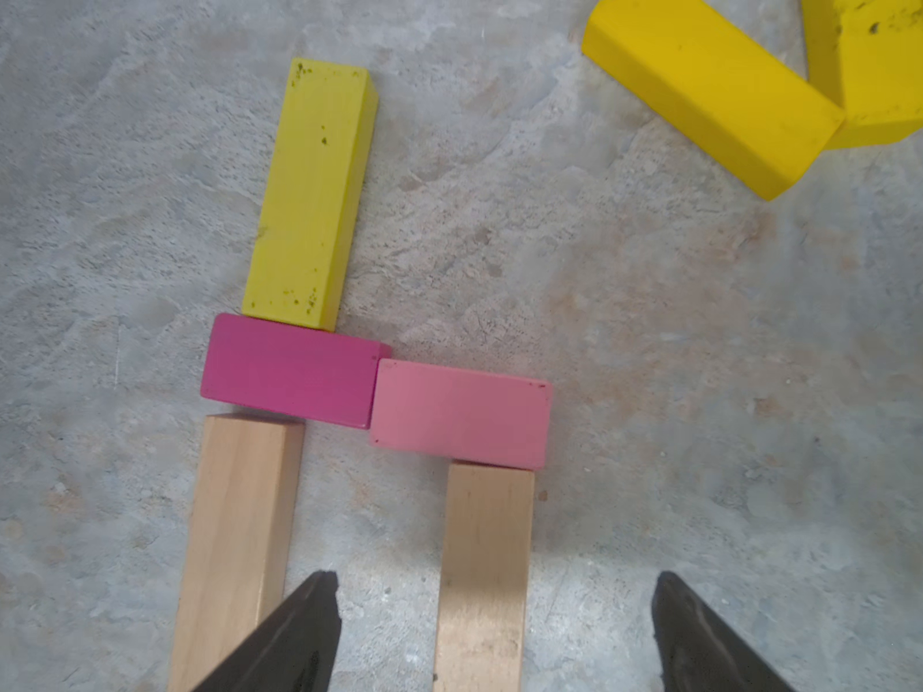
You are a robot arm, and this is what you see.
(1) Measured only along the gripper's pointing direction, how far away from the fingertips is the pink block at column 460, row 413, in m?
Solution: ~0.051 m
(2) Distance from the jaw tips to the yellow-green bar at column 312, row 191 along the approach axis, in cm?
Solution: ~8.9 cm
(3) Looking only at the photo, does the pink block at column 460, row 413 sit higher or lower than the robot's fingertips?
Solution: higher
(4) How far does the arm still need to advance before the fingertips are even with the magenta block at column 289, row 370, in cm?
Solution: ~6.0 cm
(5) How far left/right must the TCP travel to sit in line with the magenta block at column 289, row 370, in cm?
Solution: 7.2 cm to the left
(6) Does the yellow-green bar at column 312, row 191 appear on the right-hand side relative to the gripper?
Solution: nope
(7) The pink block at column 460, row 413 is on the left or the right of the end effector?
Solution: left
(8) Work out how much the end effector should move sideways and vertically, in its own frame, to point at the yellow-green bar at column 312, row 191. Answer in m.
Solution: 0.066 m to the left and 0.078 m up
